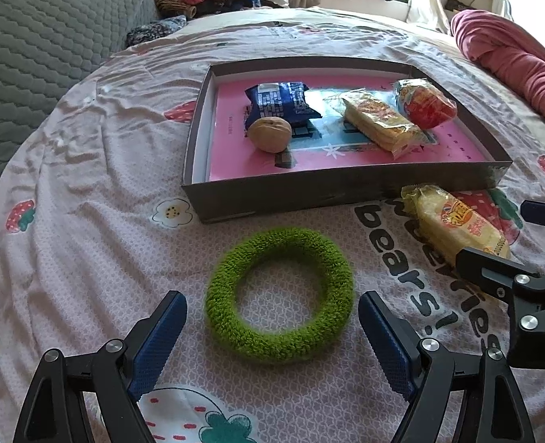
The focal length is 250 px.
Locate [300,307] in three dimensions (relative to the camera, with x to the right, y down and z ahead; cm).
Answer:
(1.5, 4.5, 12.6)

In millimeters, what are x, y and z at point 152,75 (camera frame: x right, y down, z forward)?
(-215, -262, 352)

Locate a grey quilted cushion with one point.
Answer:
(38, 51)

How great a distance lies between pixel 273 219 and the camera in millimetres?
168

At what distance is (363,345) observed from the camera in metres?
0.109

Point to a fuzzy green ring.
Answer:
(279, 295)

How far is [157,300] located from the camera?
0.129m

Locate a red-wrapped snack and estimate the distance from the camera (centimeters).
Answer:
[426, 102], 18.9 centimeters

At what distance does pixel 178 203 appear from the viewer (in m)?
0.180

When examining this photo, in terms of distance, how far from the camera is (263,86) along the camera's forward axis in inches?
9.12

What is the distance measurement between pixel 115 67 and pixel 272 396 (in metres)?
0.698

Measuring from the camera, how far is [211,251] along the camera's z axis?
6.01 inches

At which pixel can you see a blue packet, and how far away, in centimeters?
(281, 101), 21.3 centimeters

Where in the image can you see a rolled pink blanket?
[520,59]

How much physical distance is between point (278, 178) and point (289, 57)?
0.235 meters

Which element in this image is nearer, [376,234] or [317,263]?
[317,263]

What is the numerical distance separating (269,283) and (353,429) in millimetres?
92

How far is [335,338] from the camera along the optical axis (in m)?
0.106

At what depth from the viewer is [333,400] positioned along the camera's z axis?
0.093 metres

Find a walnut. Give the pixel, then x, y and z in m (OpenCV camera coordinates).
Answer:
(270, 134), at (-0.002, -0.067, 0.186)

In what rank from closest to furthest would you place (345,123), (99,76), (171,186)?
(171,186) → (345,123) → (99,76)

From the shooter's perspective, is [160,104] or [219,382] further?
[160,104]

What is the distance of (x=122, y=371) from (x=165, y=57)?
561 mm
